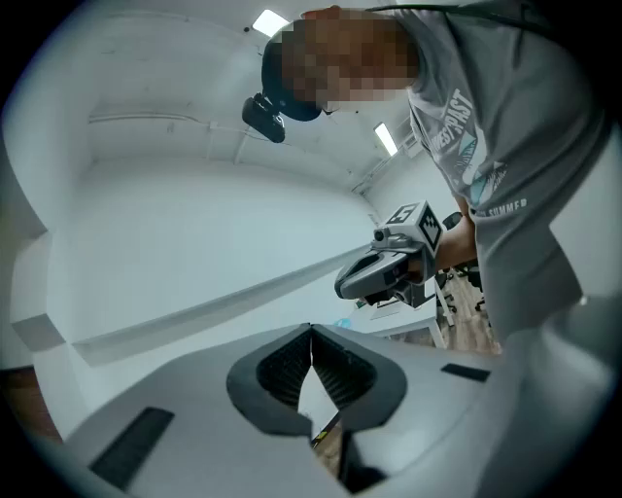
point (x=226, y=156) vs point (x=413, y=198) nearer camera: point (x=226, y=156)
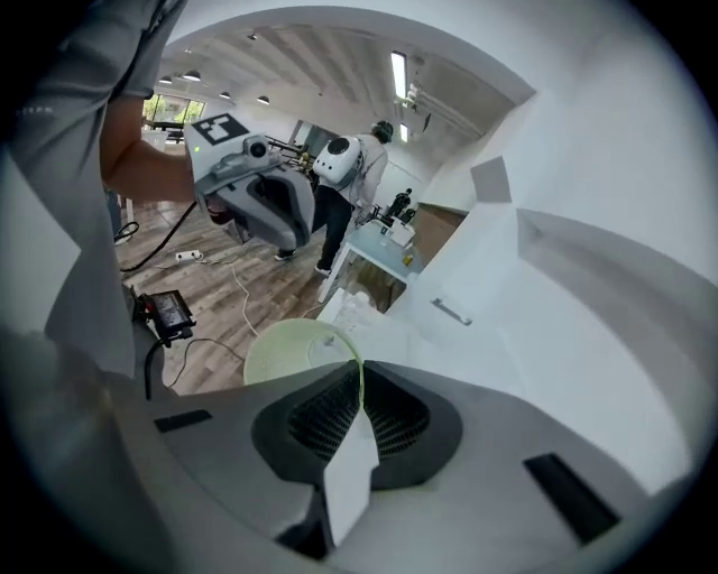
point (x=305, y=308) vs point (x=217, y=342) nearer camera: point (x=217, y=342)
